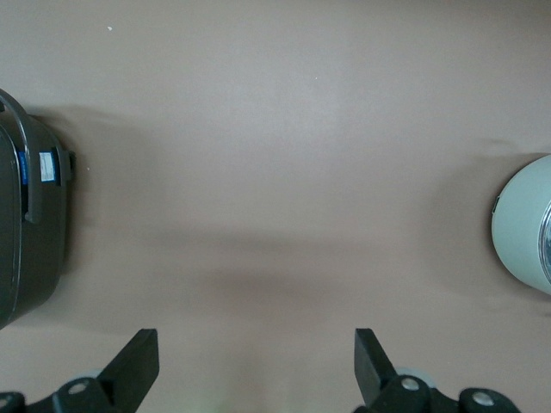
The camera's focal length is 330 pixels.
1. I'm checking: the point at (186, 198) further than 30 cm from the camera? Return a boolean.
true
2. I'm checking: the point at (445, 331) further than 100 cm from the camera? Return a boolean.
false
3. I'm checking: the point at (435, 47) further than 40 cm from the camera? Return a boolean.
true
